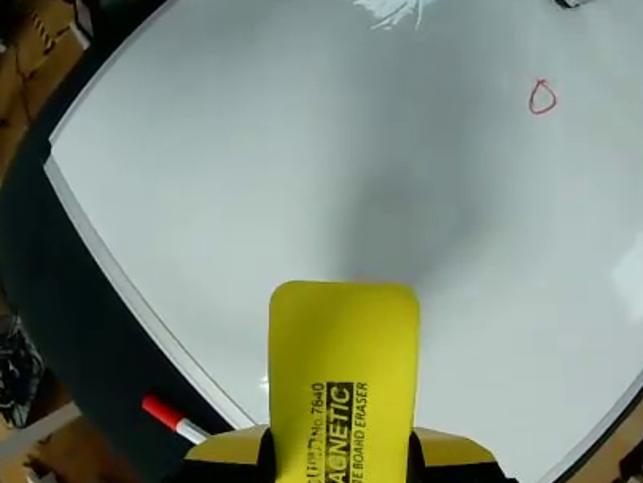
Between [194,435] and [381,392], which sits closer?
[381,392]

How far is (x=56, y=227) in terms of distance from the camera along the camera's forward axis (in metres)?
0.257

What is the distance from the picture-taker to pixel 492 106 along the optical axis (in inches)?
8.40

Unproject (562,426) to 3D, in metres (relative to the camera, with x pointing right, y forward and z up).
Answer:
(0.203, 0.195, -0.148)

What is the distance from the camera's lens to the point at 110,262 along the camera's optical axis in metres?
0.244

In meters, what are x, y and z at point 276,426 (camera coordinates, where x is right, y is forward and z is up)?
(-0.015, 0.091, -0.056)

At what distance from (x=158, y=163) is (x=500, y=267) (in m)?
0.268

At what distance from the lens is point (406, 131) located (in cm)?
22.0

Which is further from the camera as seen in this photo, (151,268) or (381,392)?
(151,268)

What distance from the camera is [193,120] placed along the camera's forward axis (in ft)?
0.785

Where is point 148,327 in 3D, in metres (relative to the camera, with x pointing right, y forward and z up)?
(-0.140, 0.238, -0.064)

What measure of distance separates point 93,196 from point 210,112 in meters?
0.131

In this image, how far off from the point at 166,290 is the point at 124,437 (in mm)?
166

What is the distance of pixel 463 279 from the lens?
0.695 feet

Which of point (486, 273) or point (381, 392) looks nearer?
point (381, 392)

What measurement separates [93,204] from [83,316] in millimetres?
102

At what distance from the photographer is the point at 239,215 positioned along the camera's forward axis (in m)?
0.231

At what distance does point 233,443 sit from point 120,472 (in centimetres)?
159.7

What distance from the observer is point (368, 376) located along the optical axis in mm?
93

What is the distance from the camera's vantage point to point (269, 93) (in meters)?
0.233

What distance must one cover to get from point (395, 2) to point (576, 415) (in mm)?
379
